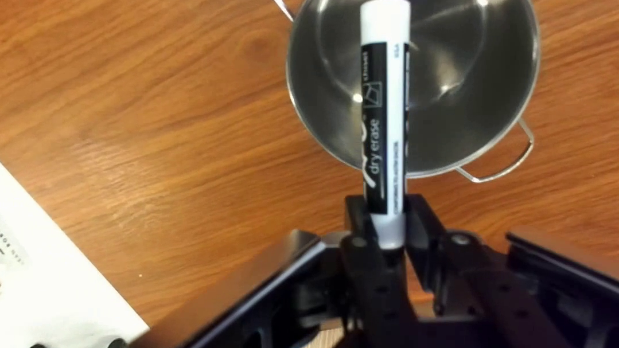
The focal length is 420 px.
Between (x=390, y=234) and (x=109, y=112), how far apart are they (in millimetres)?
216

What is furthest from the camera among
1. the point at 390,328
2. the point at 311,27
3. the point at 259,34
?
the point at 259,34

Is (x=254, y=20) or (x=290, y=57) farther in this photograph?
(x=254, y=20)

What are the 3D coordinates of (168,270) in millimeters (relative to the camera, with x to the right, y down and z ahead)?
(-117, 80, 351)

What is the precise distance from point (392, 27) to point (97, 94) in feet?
0.704

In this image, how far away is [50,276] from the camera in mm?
1598

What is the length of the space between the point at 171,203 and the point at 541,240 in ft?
0.847

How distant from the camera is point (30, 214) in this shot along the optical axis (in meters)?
1.461

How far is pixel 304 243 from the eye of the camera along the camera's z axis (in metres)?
0.124

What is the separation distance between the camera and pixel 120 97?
27.8cm

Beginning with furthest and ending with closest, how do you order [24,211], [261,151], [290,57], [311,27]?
1. [24,211]
2. [261,151]
3. [311,27]
4. [290,57]

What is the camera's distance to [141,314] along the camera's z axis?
0.383m

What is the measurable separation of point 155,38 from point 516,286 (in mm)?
237

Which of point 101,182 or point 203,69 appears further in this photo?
point 101,182

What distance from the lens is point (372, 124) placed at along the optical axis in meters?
0.154

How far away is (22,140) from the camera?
1.004 ft

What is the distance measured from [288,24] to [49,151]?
0.200 m

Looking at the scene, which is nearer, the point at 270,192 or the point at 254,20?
the point at 254,20

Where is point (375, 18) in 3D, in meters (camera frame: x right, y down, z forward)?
(0.023, -0.054, 0.145)

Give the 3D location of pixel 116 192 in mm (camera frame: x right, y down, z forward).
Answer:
(-144, 14, 317)

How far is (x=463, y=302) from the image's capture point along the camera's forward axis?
0.340 feet

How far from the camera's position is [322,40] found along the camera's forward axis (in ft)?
0.758
